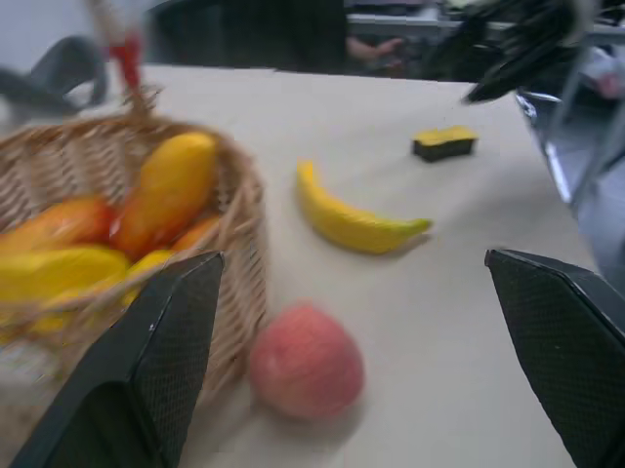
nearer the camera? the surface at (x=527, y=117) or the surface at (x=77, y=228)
surface at (x=77, y=228)
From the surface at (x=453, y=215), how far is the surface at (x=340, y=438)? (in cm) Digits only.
22.6
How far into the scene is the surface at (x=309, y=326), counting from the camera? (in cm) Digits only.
19.5
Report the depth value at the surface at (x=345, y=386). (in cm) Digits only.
19.2
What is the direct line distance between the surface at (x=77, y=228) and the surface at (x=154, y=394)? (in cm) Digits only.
23.1
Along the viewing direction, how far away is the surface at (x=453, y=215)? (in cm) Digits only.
35.0
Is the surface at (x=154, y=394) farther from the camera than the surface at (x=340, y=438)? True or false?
false
